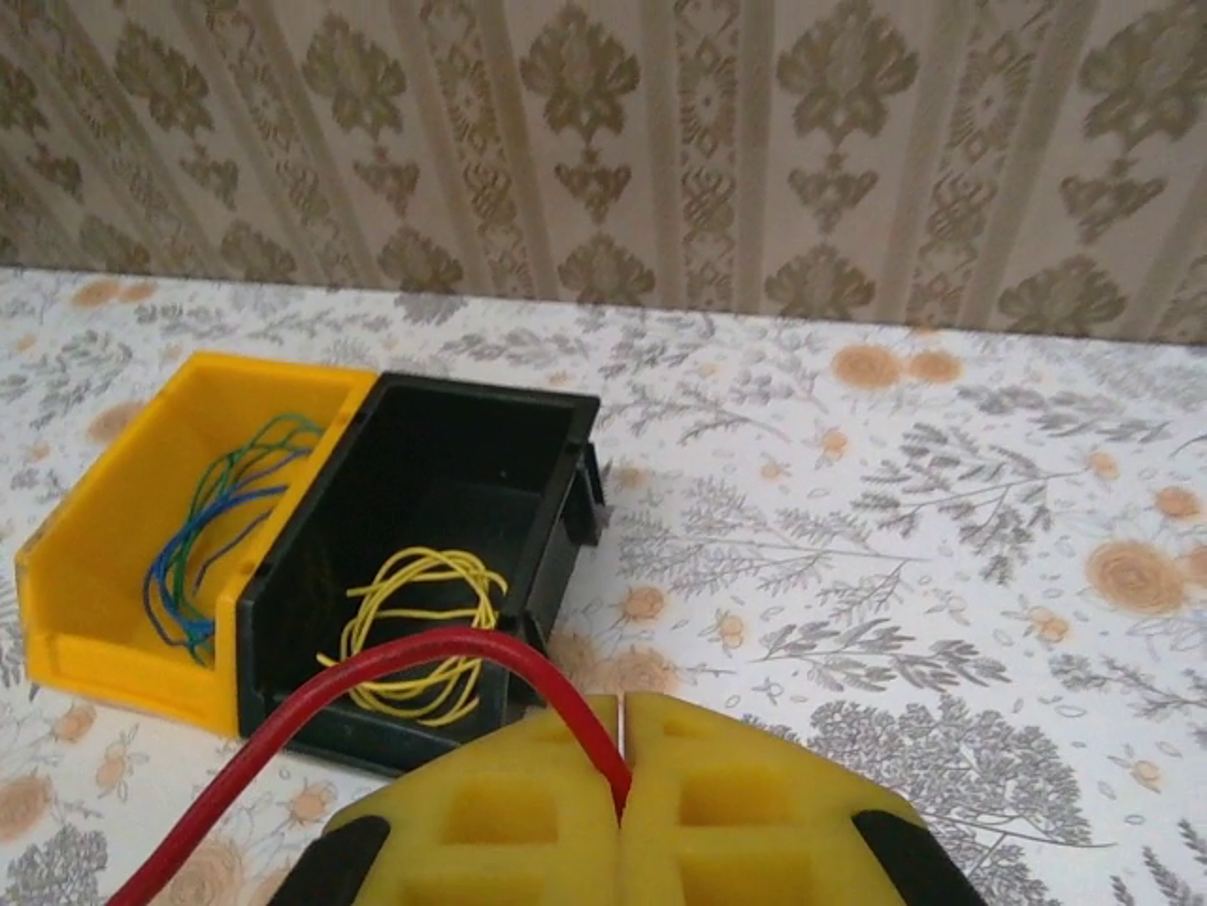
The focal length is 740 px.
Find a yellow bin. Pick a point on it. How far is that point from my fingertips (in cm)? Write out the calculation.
Where the fingertips would meet: pixel (618, 733), depth ≈ 9.3 cm
Yellow bin: pixel (95, 646), depth ≈ 33.5 cm
Forward = object depth − fingertip depth = 33.5 − 9.3 = 24.2 cm
Right of the fingertips ≈ -23.8 cm
Down from the fingertips ≈ 5.4 cm
Straight-line distance = √(forward² + right² + down²) = √(24.2² + (-23.8)² + 5.4²) = 34.4 cm
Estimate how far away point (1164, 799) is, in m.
0.288
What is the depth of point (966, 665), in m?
0.331
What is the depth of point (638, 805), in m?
0.067
